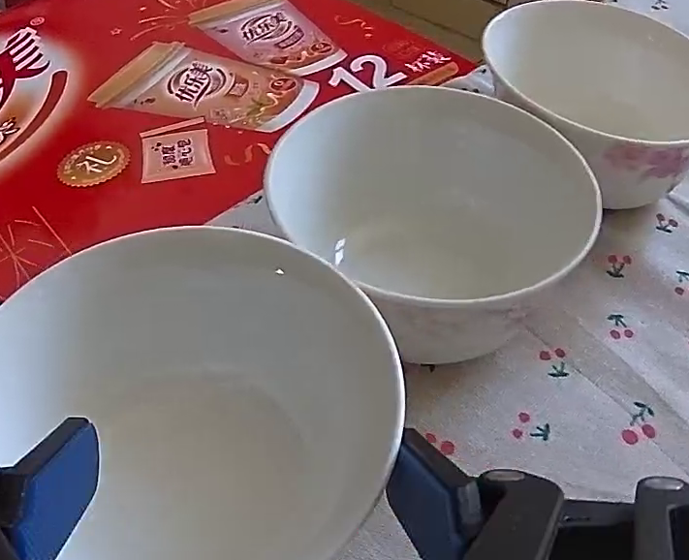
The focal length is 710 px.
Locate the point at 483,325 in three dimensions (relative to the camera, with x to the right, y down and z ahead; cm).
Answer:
(4.0, 1.3, 20.5)

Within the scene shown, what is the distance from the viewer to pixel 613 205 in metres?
0.282

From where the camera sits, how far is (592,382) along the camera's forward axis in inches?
9.38

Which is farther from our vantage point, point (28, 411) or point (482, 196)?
point (482, 196)

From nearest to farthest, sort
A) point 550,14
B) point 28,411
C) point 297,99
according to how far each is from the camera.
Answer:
point 28,411 → point 550,14 → point 297,99

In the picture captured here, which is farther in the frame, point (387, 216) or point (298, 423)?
point (387, 216)

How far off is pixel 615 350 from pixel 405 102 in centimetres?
11.9

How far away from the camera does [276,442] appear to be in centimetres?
16.7

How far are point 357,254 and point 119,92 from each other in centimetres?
22.9

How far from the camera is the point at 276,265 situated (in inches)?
6.83

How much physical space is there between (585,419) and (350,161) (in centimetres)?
12.3

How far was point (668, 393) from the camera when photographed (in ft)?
0.770

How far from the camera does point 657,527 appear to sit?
81 millimetres

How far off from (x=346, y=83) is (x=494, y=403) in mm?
242

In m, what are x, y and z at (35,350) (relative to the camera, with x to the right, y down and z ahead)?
(-0.075, 0.017, 0.165)

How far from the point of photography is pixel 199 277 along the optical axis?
17.8 cm

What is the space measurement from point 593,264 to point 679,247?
0.146 ft

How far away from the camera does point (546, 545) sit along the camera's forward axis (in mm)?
82

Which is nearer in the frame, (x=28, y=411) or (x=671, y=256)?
(x=28, y=411)

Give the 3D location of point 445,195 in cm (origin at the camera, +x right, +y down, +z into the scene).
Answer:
(3.8, -3.2, 27.0)

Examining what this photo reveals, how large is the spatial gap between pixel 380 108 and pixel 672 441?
0.517 feet

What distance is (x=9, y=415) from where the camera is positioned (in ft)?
0.520

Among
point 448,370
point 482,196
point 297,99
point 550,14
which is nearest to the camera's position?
point 448,370
